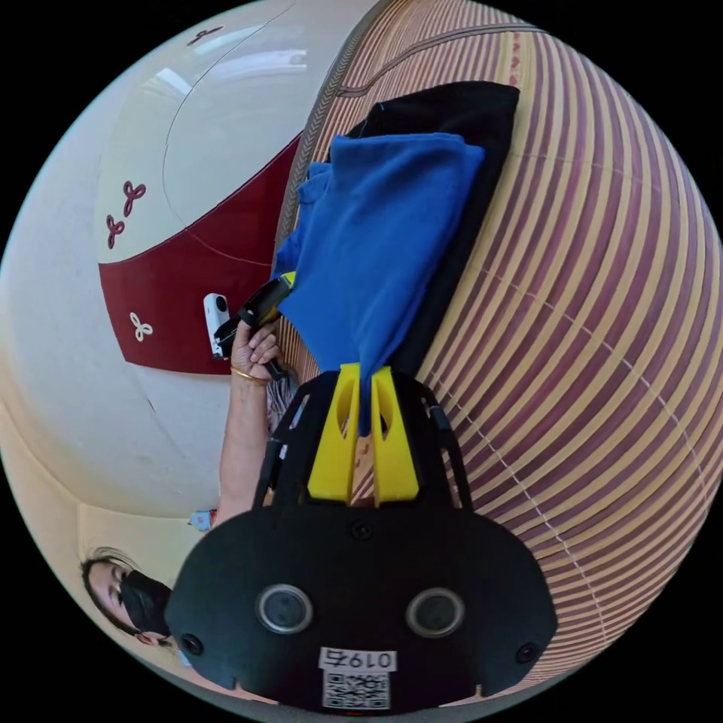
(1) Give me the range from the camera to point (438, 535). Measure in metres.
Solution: About 0.043m from the camera.
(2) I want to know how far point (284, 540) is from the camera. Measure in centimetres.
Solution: Maybe 4.1cm.
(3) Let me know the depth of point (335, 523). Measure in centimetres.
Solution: Its depth is about 4.6cm.
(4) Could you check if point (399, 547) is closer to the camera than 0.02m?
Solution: No.
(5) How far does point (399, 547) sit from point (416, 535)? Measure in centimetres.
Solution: My estimate is 0.5cm.
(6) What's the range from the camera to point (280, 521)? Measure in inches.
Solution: Looks like 1.8in.
